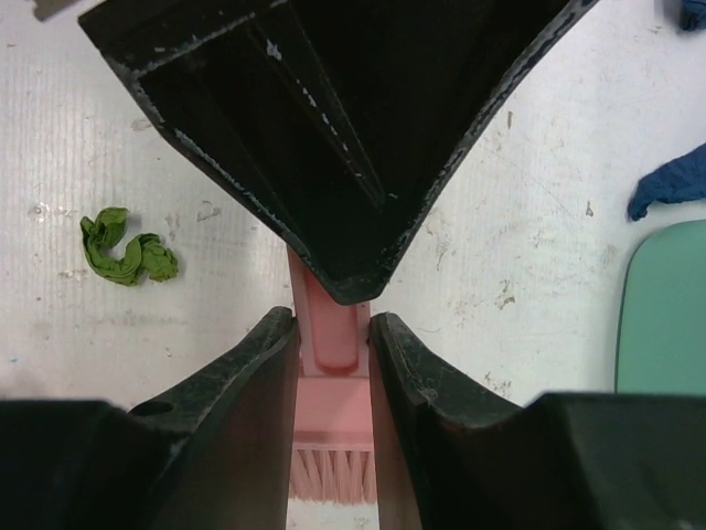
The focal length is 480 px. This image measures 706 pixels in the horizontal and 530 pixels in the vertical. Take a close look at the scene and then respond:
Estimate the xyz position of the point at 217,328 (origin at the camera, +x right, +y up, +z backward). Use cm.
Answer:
(-7.9, -3.7, -27.9)

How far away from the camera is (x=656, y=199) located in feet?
1.17

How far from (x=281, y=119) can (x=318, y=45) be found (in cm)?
1.6

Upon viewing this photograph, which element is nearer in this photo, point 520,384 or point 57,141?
point 57,141

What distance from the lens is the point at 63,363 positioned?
0.836 feet

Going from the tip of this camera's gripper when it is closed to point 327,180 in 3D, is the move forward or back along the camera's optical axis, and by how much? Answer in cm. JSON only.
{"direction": "back", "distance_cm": 5.4}

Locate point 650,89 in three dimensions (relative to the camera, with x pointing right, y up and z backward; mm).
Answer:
(231, 136, -373)

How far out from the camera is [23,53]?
0.25m

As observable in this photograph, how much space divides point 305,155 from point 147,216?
0.20 meters

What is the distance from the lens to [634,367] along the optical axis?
34.7 cm

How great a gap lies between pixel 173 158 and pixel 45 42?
0.09 metres

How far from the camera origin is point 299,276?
0.15m

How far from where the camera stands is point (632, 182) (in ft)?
1.21

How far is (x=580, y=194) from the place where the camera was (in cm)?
35.5

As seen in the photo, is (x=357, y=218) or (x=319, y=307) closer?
(x=357, y=218)

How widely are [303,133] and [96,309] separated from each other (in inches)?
8.72

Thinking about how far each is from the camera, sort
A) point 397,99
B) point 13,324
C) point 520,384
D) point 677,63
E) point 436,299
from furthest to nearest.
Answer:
point 677,63 > point 520,384 > point 436,299 > point 13,324 > point 397,99

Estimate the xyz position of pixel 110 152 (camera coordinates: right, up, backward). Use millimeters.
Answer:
(-134, 62, -260)

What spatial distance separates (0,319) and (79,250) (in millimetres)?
53

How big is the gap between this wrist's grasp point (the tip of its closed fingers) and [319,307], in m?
0.007

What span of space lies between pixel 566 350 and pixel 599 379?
0.04 m

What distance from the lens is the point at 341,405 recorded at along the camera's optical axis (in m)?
0.18

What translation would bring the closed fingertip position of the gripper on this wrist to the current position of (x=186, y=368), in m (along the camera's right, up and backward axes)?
(-0.090, -0.042, -0.125)

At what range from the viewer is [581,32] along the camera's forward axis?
0.35m

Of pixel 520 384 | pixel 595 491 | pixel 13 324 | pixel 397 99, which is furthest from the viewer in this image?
pixel 520 384

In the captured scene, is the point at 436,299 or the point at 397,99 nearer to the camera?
the point at 397,99

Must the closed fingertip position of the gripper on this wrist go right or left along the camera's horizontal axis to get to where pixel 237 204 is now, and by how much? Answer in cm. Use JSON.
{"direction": "left", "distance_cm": 6.2}
